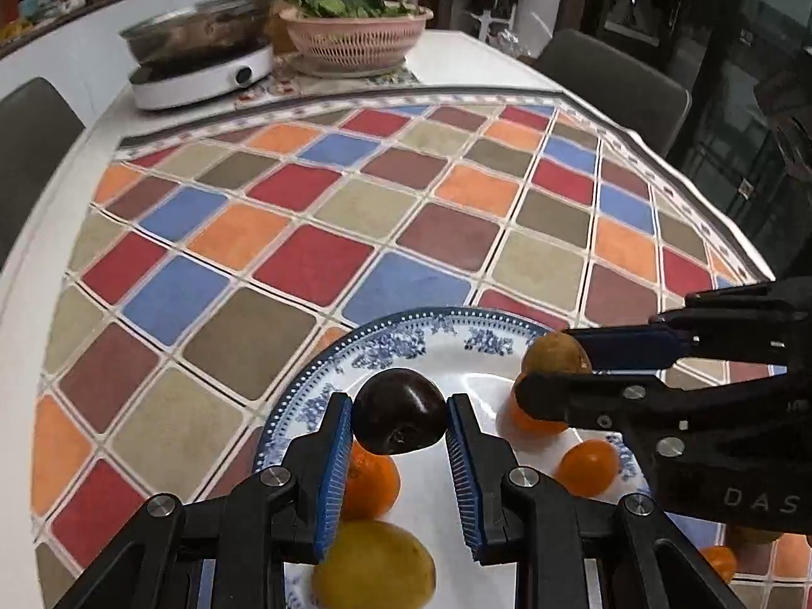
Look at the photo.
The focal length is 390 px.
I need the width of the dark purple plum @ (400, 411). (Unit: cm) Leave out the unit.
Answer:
2.8
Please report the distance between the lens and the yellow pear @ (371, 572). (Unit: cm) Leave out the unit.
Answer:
11.8
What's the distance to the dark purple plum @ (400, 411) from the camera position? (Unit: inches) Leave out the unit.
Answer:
4.0
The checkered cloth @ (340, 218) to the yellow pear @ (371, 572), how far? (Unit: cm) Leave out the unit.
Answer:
25.8
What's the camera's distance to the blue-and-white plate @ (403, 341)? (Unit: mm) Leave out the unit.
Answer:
225
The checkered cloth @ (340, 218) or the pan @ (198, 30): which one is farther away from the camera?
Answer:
pan
